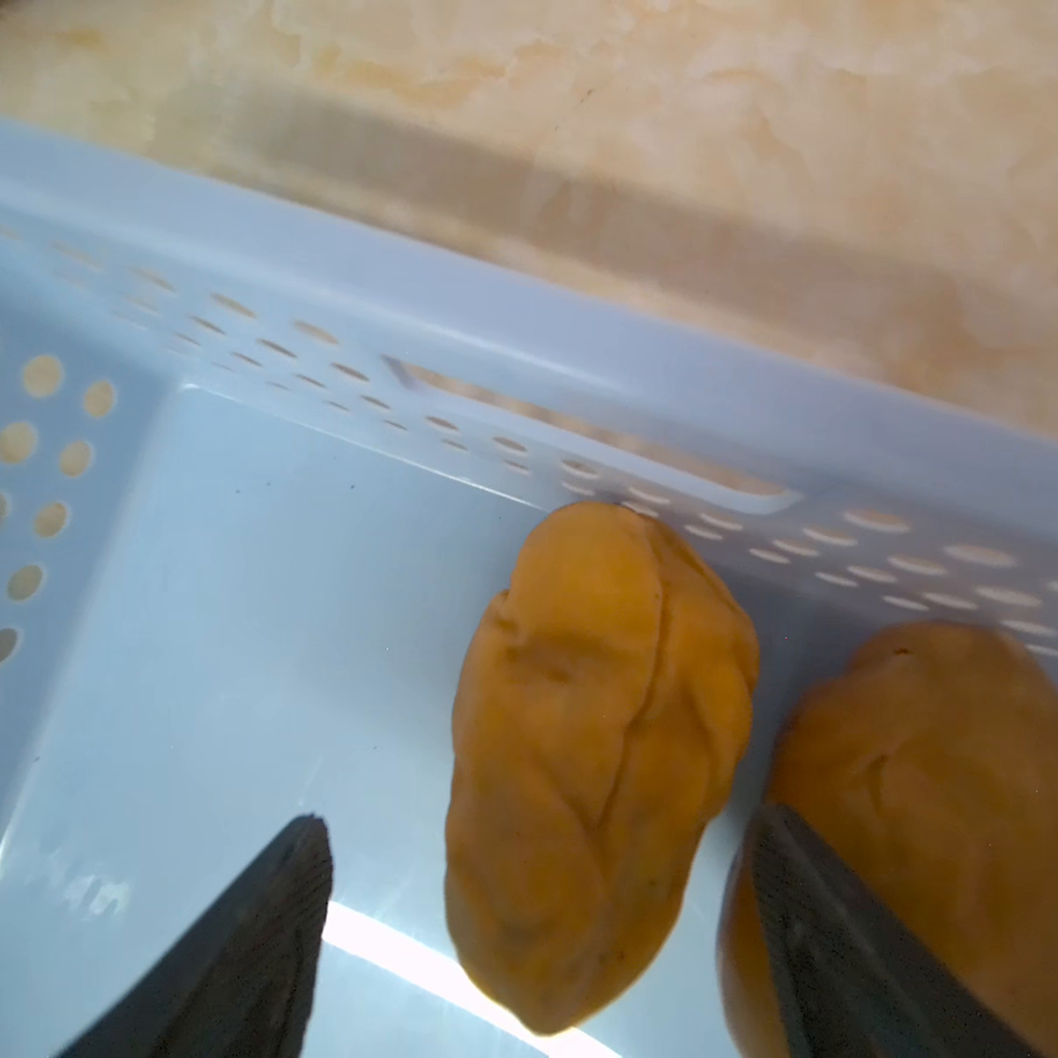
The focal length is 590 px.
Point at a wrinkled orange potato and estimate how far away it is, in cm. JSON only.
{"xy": [600, 721], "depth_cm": 10.0}
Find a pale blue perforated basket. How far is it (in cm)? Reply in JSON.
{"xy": [130, 509], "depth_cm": 15.5}
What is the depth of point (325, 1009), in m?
0.14
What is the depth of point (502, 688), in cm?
10.4
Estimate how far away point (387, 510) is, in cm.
15.6
